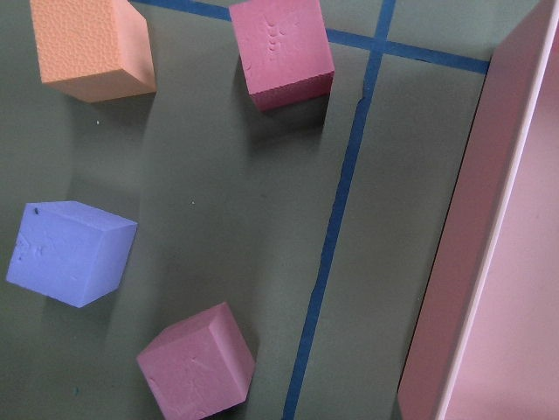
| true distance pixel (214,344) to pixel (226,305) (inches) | 2.2 |
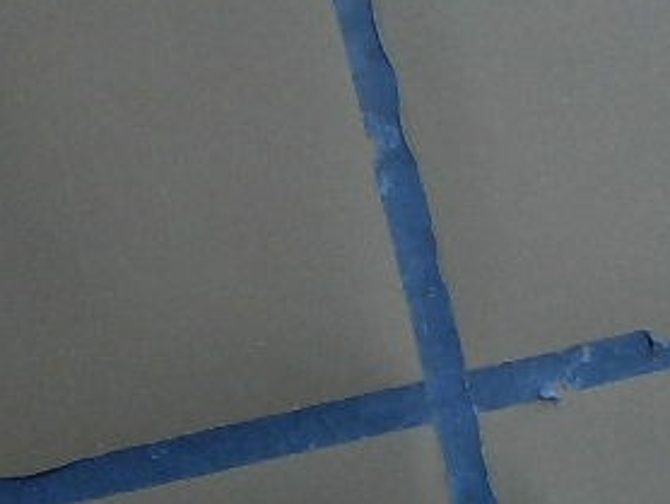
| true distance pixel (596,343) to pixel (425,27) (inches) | 3.2 |
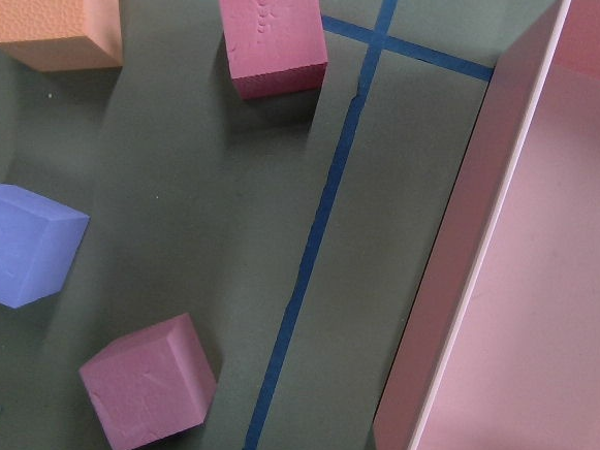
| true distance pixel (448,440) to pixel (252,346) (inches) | 6.5 |
